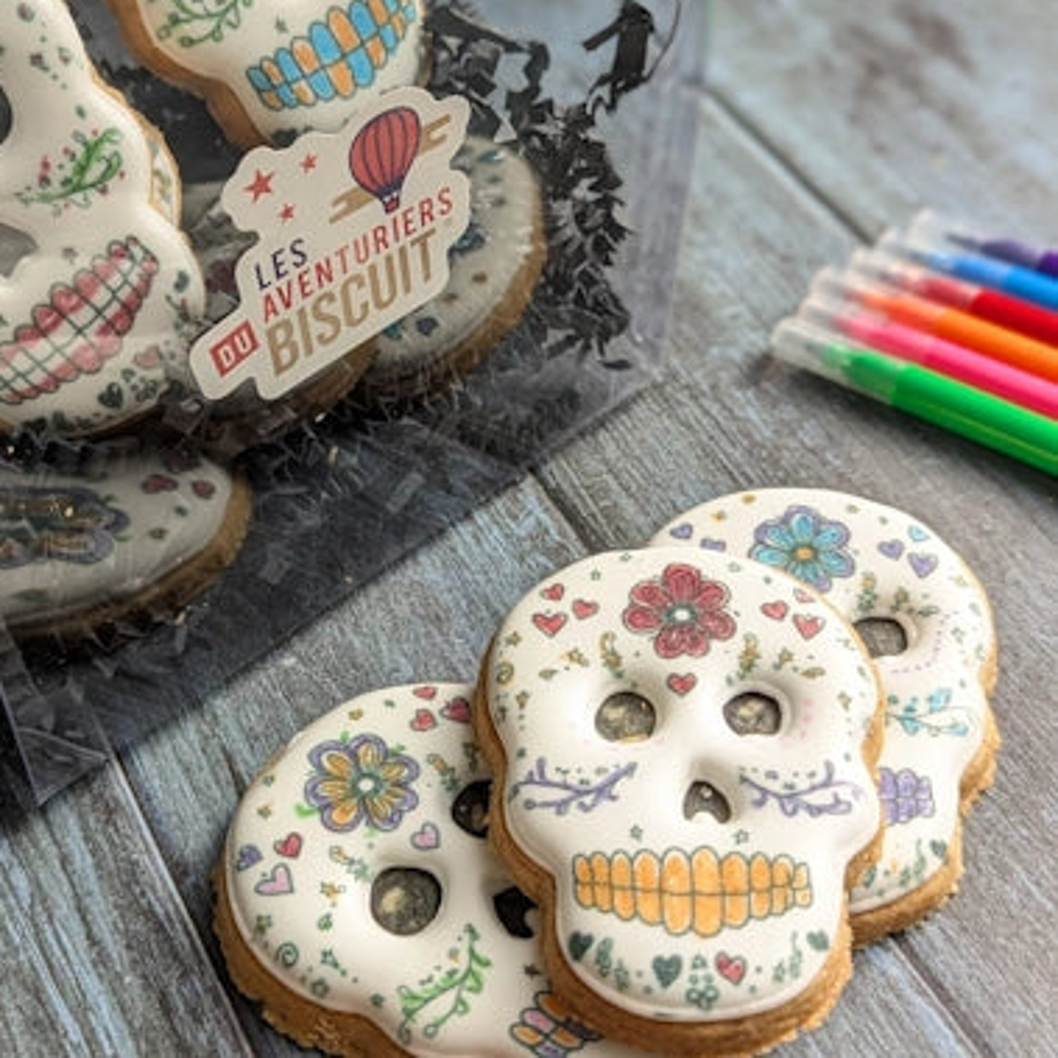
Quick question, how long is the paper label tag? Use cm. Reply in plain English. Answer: 6.5 cm.
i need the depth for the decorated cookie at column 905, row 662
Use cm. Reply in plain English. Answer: I'd estimate 49.8 cm.
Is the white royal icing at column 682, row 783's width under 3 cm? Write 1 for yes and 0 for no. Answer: 0
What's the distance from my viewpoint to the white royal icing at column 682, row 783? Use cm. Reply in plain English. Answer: Looks like 46.5 cm.
